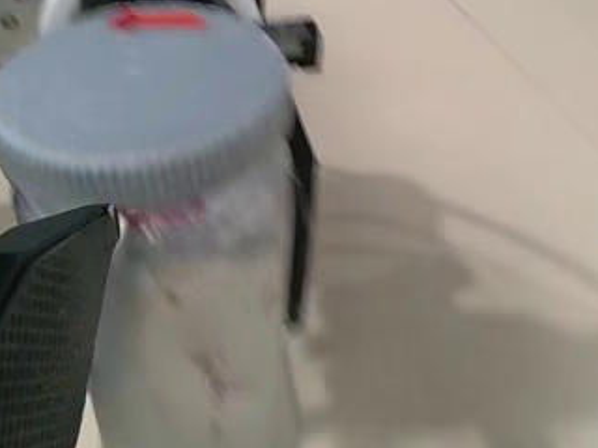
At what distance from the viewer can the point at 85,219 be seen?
0.296ft

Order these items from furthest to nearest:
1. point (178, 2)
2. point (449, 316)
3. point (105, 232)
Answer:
point (449, 316) > point (178, 2) > point (105, 232)

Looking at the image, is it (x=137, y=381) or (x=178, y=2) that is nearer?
(x=137, y=381)

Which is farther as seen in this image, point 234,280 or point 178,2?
point 178,2

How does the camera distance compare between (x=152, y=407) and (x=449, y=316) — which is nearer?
(x=152, y=407)

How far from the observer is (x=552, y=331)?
0.322m

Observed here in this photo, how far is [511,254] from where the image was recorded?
350 millimetres

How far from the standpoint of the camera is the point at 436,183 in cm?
38.3

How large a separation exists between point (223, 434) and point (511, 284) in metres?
0.233

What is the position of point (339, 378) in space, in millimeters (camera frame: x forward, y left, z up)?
(306, -16, -62)

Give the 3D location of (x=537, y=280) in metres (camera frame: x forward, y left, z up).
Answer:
(0.340, -0.109, -0.026)

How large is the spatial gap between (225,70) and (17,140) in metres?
0.034

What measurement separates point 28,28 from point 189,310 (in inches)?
6.91

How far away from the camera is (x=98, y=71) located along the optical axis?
11.9 cm

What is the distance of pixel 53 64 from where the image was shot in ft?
0.399

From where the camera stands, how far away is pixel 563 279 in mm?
340

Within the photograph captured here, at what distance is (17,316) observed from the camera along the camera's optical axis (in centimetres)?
7.2

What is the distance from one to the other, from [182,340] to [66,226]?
0.039 metres

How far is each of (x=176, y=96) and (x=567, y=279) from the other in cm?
27.2

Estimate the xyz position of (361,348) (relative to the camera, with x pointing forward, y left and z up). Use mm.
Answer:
(316, -26, -52)

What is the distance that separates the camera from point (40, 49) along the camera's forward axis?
127 millimetres

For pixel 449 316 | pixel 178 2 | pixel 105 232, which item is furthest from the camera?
pixel 449 316
